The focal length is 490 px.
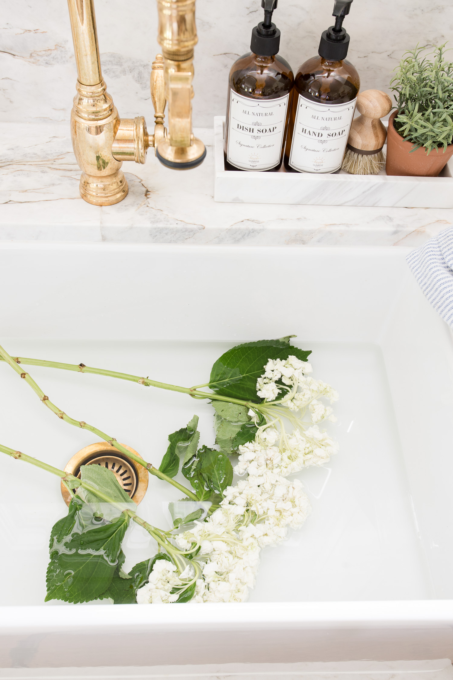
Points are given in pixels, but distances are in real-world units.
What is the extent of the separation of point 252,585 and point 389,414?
14.0 inches

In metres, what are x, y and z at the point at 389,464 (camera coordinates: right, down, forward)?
(0.25, 0.19, 0.74)

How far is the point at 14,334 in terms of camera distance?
2.65 feet

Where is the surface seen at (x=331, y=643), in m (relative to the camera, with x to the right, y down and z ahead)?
(0.11, 0.32, 0.51)

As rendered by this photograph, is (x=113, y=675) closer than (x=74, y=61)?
Yes

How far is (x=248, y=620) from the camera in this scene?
0.44m

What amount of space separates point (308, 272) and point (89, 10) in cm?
43

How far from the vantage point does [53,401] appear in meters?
0.77

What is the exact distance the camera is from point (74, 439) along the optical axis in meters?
0.74

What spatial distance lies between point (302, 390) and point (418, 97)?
0.44 meters

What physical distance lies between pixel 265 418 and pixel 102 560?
0.93ft

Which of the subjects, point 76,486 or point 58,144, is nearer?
point 76,486

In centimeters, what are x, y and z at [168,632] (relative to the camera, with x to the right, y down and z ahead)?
(-5, 28, 46)

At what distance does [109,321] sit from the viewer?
0.80m

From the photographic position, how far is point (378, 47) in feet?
2.37

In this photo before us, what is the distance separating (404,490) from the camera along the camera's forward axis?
2.35 feet

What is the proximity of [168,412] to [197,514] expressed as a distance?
7.1 inches

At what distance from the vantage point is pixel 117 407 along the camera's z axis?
773mm

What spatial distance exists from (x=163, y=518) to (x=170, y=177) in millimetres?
511

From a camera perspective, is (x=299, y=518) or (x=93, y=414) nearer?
(x=299, y=518)

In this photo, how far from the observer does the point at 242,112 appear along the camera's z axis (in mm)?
637
